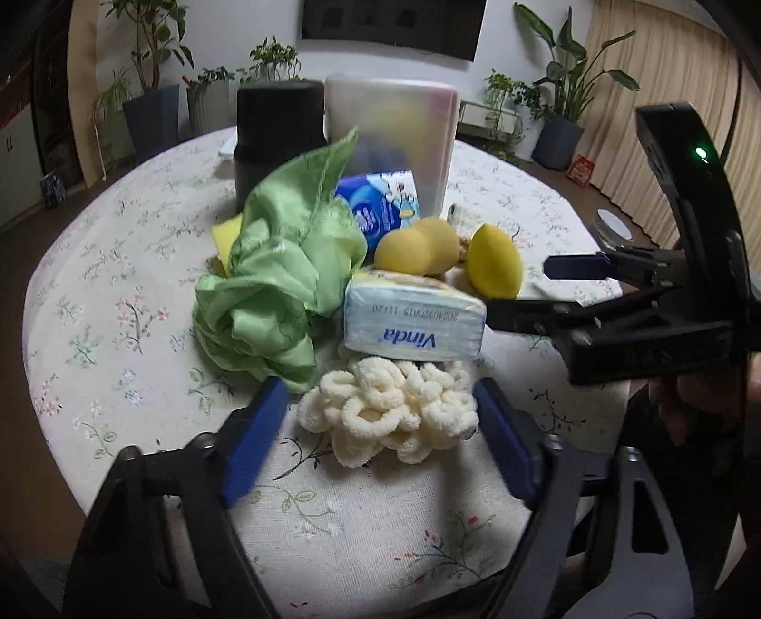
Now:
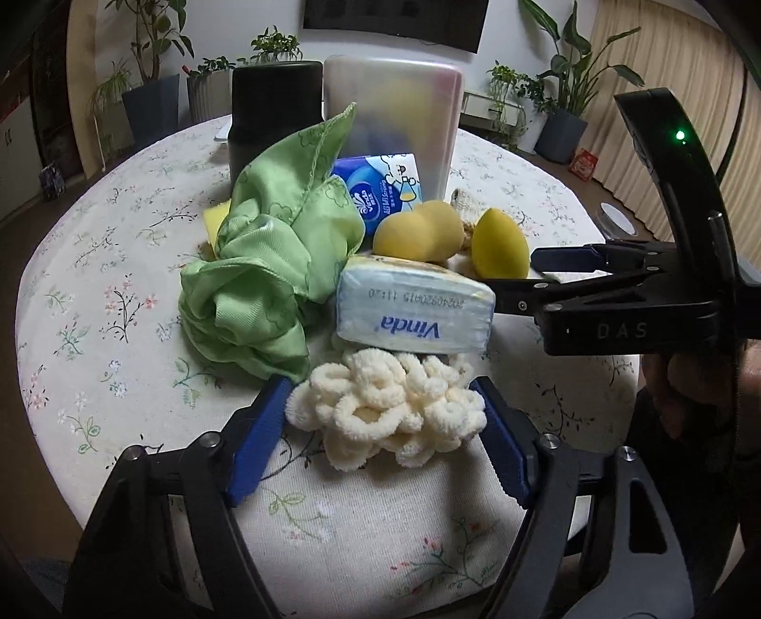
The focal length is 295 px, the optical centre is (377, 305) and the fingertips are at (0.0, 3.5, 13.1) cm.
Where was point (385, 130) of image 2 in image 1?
[385, 149]
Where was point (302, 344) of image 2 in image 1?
[311, 354]
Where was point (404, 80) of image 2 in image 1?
[402, 100]
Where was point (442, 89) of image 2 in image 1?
[439, 108]
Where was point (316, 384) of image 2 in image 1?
[325, 390]
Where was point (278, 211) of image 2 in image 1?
[287, 231]
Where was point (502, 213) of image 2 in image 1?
[497, 228]
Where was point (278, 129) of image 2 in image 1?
[283, 148]
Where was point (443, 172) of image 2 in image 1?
[440, 188]
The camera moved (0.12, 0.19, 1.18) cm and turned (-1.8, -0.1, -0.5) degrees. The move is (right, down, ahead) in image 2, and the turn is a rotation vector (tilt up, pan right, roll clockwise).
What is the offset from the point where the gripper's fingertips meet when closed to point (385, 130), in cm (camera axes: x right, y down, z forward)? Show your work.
Match in image 1: (385, 149)
Lens distortion: too large to triangulate
Depth by eye ≈ 18.3 cm
Right of the camera ≈ 0.6 cm
Down from the camera ≈ -12.4 cm
Offset = (right, down, depth) − fingertips = (0.6, -12.4, 18.3) − (0.0, 3.5, 13.1) = (0.6, -15.9, 5.2) cm
Between the fingers? no
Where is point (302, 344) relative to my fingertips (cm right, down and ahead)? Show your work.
Match in image 1: (311, 354)
Lens distortion: small
Corrected for the turn = (311, 354) rotated by (1.8, 0.1, 0.5) degrees = (311, 344)
Disparity in x = 311 − 302 = 9 px, too small to triangulate
Depth by eye ≈ 11.3 cm
Right of the camera ≈ -3.0 cm
Down from the camera ≈ 1.6 cm
Offset = (right, down, depth) − fingertips = (-3.0, 1.6, 11.3) − (0.0, 3.5, 13.1) = (-3.0, -1.9, -1.8) cm
Between the fingers? no
